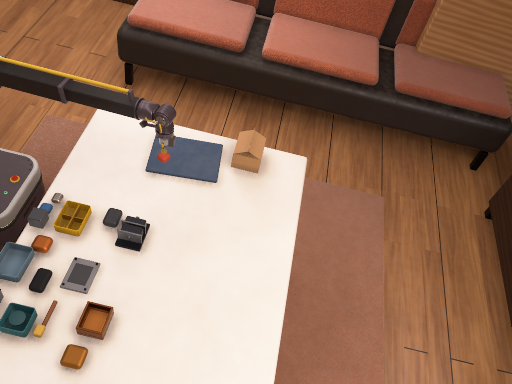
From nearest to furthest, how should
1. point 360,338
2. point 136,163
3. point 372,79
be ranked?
point 136,163, point 360,338, point 372,79

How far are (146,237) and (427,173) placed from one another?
2342mm

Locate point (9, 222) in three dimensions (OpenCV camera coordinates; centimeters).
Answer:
(-127.1, 15.7, 252.0)

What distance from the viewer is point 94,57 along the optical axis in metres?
3.749

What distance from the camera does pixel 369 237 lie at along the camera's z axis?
3.065m

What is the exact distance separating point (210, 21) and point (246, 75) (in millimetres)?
447

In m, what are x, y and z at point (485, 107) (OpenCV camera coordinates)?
(1.543, -0.568, 3.287)

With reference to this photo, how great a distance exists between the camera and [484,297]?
2.936m

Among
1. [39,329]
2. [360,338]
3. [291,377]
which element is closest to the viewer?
[39,329]

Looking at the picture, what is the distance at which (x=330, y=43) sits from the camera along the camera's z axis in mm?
3430

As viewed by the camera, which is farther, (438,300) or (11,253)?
(438,300)

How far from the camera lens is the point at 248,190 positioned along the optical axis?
2.187m

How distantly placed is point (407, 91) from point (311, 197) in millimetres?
974

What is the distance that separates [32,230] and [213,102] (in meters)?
2.023

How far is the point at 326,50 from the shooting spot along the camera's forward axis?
3.365 m

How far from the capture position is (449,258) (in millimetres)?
3081

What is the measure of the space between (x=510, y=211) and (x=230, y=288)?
206.1 cm

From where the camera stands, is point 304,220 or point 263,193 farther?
point 304,220

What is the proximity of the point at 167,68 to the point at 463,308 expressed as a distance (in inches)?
96.96

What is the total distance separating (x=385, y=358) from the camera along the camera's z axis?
2.582 meters

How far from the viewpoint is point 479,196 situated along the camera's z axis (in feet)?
11.427

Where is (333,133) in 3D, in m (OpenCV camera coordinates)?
(0.579, -0.437, 3.652)

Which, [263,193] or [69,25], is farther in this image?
[69,25]
